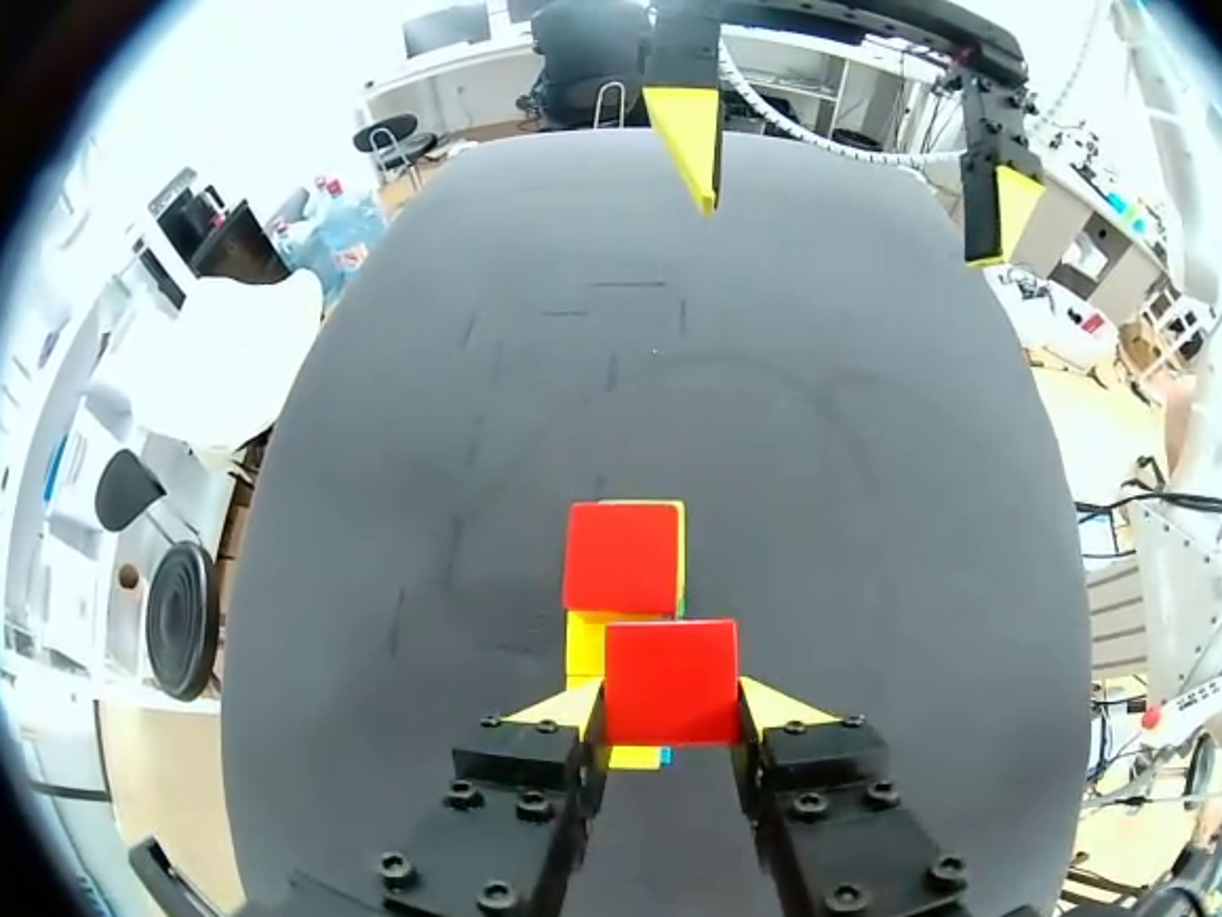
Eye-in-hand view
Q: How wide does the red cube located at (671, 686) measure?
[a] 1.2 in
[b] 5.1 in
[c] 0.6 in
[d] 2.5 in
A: [a] 1.2 in
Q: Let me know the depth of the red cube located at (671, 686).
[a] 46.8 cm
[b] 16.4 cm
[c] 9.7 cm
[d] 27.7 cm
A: [c] 9.7 cm
